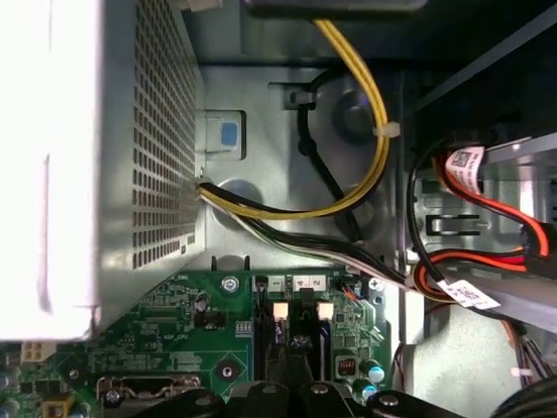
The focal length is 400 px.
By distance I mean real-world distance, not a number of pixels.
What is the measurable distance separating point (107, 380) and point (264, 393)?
122 millimetres

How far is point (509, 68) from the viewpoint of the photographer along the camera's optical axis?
0.14 meters

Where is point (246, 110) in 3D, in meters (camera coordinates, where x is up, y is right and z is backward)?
(0.053, -0.017, -0.213)

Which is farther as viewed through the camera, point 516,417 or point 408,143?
point 408,143

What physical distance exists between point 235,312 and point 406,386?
100mm

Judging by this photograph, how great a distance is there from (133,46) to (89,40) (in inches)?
0.76

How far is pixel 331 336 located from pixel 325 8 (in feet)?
0.54

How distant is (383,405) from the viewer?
0.10 metres

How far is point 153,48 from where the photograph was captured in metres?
0.09

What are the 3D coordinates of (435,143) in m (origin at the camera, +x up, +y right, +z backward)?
(0.024, 0.057, -0.147)

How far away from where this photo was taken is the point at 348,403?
0.10 meters

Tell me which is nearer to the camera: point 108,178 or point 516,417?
point 108,178

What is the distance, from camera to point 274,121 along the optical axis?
214 mm

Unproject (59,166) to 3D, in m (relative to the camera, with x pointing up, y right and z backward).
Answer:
(0.006, -0.032, -0.057)

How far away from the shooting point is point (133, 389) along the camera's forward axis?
0.19 m

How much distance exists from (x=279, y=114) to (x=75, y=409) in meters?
0.18

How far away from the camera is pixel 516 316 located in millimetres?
124

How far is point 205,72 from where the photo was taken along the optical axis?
0.21 metres

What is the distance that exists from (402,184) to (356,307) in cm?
6.9

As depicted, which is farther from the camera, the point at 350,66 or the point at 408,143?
the point at 408,143

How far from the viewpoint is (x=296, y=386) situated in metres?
0.12

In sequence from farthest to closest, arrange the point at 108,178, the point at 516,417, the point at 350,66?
the point at 516,417 > the point at 350,66 > the point at 108,178

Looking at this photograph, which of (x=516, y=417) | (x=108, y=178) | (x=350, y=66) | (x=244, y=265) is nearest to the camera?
(x=108, y=178)
